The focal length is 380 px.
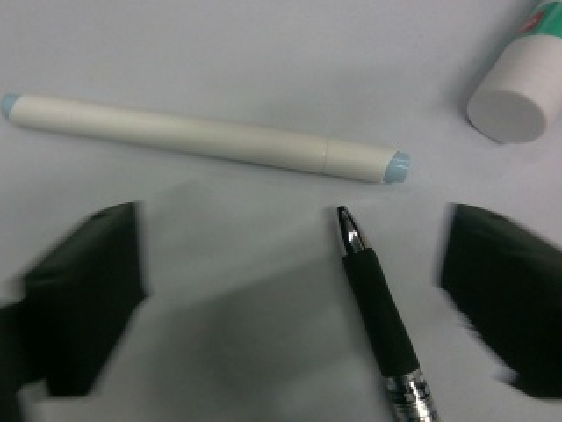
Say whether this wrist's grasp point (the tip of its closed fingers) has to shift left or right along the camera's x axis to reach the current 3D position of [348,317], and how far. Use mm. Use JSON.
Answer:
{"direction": "right", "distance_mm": 20}

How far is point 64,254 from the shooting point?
68mm

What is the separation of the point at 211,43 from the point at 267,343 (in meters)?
0.118

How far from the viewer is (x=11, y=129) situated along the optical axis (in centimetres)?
14.2

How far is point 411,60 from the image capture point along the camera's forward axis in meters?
0.153

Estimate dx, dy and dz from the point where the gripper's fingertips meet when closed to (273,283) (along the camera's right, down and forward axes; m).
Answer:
(-0.005, 0.017, 0.017)

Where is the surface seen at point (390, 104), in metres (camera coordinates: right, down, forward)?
(0.042, -0.041, 0.149)

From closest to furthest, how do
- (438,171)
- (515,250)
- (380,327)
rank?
(515,250) < (380,327) < (438,171)

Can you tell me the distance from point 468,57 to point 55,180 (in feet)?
0.546

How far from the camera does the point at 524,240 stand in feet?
0.251

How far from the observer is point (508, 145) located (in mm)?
146

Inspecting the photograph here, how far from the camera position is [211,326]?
127 millimetres

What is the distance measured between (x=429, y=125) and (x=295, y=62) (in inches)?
2.24

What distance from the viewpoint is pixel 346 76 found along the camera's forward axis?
15.1 cm

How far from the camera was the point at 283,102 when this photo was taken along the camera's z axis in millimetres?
148

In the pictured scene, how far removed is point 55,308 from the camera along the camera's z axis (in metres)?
0.058

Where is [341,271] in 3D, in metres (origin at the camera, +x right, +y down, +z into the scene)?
(0.021, 0.021, 0.132)

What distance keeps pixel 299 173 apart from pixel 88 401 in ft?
0.346

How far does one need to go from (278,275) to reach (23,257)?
9.1 centimetres

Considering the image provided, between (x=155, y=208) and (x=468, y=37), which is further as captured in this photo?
(x=468, y=37)

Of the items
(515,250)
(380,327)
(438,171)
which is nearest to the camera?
(515,250)

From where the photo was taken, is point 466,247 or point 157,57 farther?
point 157,57

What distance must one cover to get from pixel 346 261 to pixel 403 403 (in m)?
0.045

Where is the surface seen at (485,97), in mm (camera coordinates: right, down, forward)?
(68, -38, 131)

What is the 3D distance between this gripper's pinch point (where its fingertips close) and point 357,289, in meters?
0.030

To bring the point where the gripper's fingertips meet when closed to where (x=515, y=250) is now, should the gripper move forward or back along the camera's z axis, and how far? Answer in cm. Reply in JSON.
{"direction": "back", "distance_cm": 4.1}

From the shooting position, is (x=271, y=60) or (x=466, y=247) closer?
(x=466, y=247)
